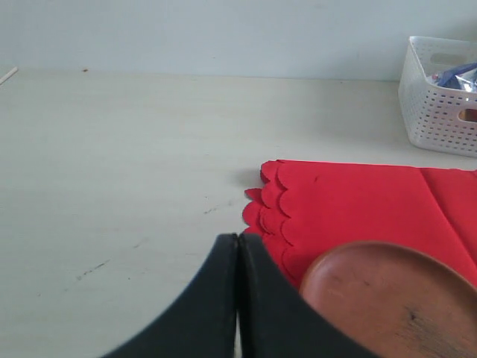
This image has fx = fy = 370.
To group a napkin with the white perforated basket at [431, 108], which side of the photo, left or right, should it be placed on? right
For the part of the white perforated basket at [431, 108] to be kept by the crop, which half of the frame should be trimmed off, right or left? left
